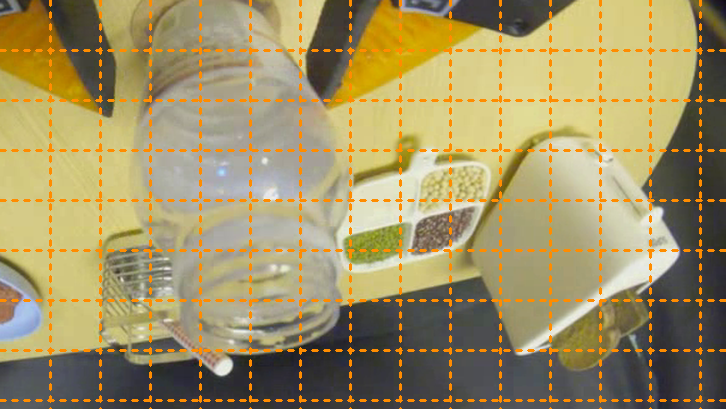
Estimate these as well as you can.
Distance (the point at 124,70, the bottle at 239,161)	6.6 in.
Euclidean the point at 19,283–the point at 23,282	0.3 in.
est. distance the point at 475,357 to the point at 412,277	9.9 in.
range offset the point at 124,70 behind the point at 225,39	3.0 in.
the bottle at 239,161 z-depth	3.5 in.
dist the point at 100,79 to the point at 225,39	1.7 in.
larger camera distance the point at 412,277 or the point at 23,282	The point at 412,277.
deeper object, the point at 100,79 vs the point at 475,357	The point at 475,357.
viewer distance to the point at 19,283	10.8 in.
